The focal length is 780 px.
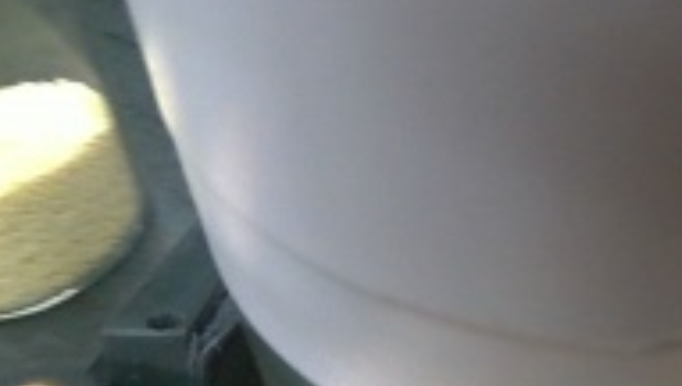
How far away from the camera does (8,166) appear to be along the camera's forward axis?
17.6cm

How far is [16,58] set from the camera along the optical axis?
17.6 centimetres

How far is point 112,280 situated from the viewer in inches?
7.74

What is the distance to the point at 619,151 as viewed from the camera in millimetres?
40

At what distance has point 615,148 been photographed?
4.0 cm

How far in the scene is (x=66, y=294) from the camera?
0.624 feet
